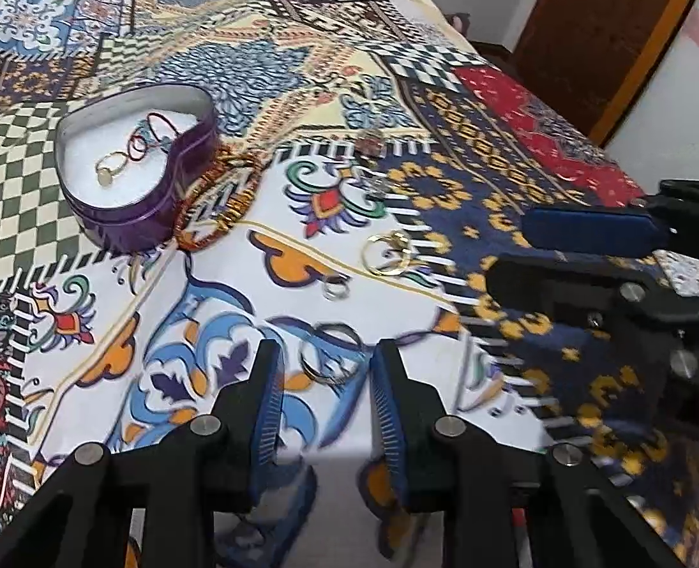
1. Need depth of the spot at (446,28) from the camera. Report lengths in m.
Roughly 0.518 metres
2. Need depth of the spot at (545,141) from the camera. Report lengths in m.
Roughly 0.282 metres
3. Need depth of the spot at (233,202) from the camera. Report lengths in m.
Roughly 0.174 metres
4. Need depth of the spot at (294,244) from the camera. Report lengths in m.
Roughly 0.156 metres
